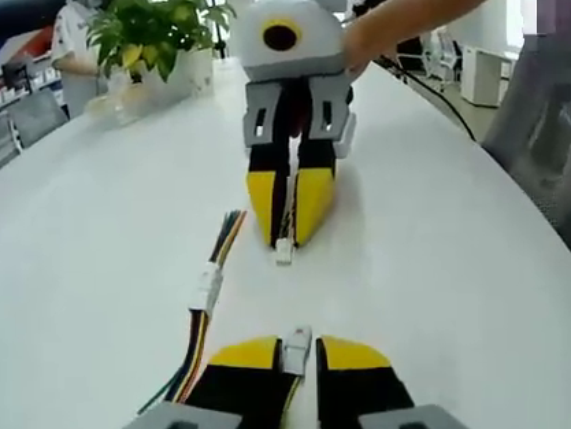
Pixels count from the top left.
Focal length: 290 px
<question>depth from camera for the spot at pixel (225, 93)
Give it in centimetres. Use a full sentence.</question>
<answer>The picture puts the spot at pixel (225, 93) at a depth of 60.9 cm.</answer>
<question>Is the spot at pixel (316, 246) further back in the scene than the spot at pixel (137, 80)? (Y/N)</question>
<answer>N.</answer>
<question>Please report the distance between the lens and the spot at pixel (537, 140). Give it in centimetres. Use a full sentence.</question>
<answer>By my estimate, the spot at pixel (537, 140) is 19.3 cm from the camera.</answer>
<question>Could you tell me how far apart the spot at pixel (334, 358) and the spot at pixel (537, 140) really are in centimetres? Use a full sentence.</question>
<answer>A string stretched from the spot at pixel (334, 358) to the spot at pixel (537, 140) would measure 27.5 cm.</answer>
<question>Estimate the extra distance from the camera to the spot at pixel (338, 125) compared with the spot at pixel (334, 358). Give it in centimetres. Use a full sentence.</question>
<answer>Behind the spot at pixel (334, 358), at a greater camera distance, sits the spot at pixel (338, 125), by 9.1 cm.</answer>
